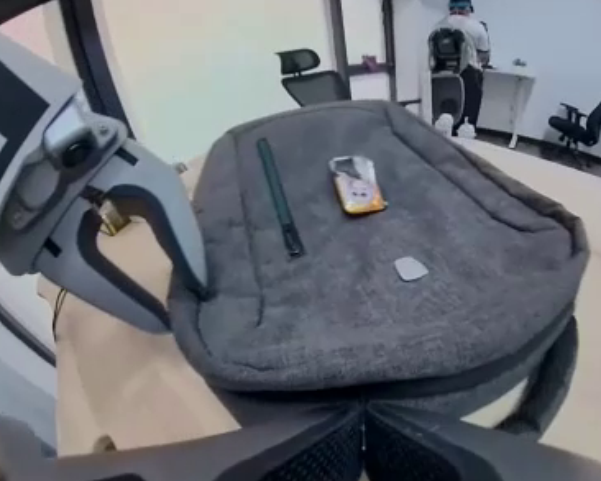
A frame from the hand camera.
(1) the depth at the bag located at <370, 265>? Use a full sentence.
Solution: The camera sees the bag located at <370, 265> at a depth of 16.8 centimeters.
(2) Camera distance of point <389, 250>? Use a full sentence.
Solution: Along the camera's viewing axis, point <389, 250> is 17.4 centimeters out.
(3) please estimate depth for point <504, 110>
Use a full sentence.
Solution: The distance from the camera to point <504, 110> is 218.4 centimeters.
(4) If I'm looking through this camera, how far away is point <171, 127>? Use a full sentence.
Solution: The camera sees point <171, 127> at a depth of 120.4 centimeters.
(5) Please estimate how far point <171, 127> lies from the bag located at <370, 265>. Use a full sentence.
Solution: The vector from point <171, 127> to the bag located at <370, 265> has a length of 137.8 centimeters.
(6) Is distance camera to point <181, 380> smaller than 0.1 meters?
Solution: No.
